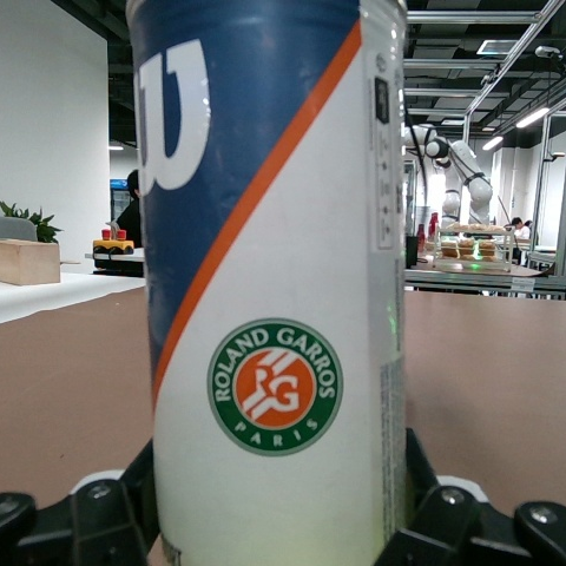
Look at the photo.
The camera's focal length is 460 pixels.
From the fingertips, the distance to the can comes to 9.5 cm.
